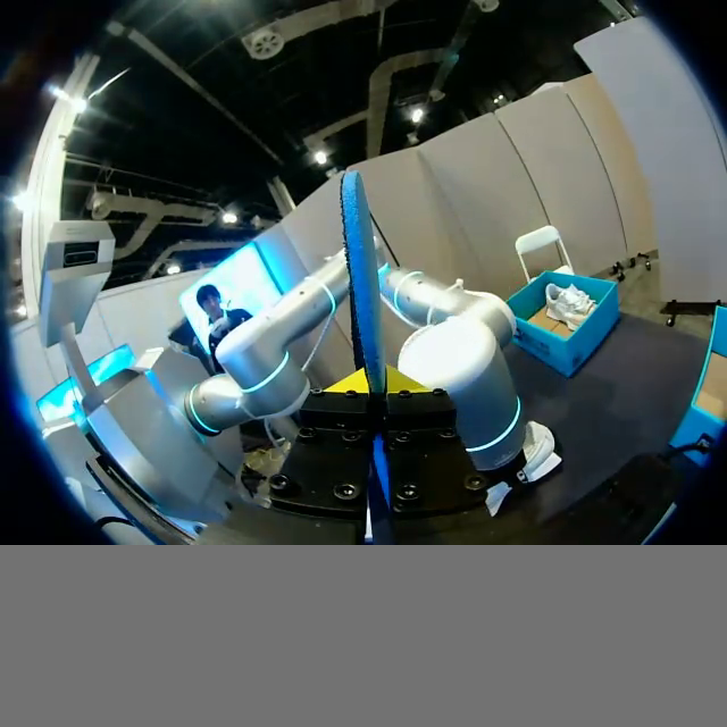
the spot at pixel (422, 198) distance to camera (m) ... 1.85
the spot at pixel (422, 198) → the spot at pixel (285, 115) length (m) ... 3.49
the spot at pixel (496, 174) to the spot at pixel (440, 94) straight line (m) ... 4.15
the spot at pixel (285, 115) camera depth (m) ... 3.39
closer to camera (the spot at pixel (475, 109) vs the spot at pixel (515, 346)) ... spot at pixel (515, 346)
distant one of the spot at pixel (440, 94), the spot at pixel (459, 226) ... spot at pixel (440, 94)
